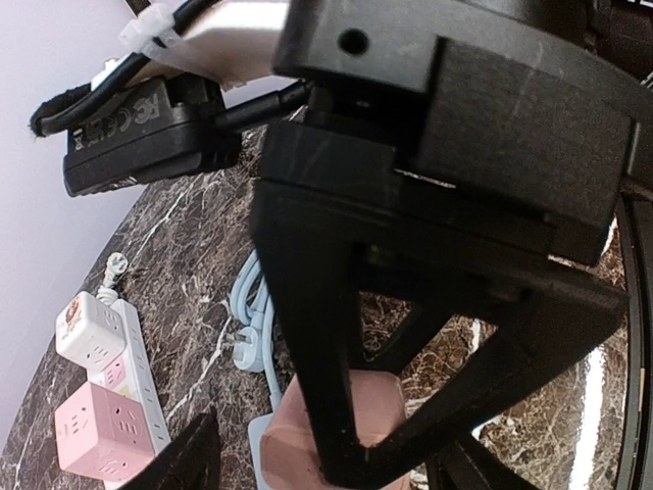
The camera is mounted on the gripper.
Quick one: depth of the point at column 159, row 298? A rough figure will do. Seen from the camera, the point at column 159, row 298 lies at a depth of 39 cm.
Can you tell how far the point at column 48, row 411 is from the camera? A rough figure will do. In camera coordinates, the point at column 48, row 411 has a depth of 35 cm.
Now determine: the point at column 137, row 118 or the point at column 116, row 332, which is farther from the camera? Of the pair the point at column 137, row 118 and the point at column 116, row 332, the one farther out is the point at column 116, row 332.
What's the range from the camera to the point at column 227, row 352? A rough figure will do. The point at column 227, row 352 appears at a camera distance of 30 cm.
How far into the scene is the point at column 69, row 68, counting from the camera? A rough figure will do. The z-distance from the camera to the point at column 69, row 68 is 47 cm.
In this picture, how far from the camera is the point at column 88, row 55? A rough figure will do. The z-distance from the camera to the point at column 88, row 55 is 49 cm.
